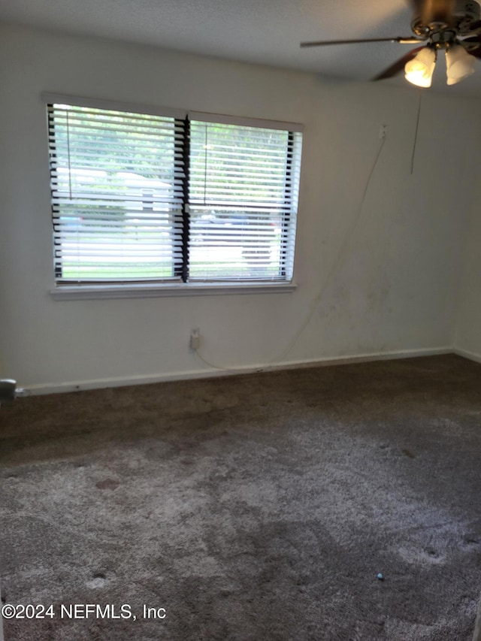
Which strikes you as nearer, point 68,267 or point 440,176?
point 68,267

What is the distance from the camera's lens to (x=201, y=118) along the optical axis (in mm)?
3127

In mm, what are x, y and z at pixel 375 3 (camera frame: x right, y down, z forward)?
(654, -1537, 2193)

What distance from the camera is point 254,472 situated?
235cm

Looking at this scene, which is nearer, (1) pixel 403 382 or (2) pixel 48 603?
(2) pixel 48 603

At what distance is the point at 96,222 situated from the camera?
10.1 feet

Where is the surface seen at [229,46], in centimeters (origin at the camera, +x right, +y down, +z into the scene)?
(-7, -173, 286)

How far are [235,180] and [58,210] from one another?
126 centimetres

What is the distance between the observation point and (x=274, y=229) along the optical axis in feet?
11.7

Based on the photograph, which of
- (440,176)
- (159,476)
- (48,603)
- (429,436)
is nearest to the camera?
(48,603)

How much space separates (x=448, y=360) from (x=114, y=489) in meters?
3.41

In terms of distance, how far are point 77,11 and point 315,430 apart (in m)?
2.73

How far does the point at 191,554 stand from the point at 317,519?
23.2 inches

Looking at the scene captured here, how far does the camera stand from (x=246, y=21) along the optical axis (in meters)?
2.46

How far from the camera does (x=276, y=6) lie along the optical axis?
227 centimetres

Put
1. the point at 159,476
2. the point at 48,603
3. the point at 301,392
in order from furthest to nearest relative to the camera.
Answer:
the point at 301,392
the point at 159,476
the point at 48,603

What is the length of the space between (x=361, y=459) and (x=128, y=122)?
8.41 ft

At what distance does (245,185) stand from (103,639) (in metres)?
2.86

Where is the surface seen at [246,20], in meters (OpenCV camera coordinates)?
(0.03, -1.62, 2.45)

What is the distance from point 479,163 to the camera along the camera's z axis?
4.18 metres

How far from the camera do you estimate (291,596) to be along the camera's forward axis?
63.5 inches

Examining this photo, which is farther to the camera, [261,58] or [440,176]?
[440,176]

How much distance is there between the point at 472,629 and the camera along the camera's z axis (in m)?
1.50
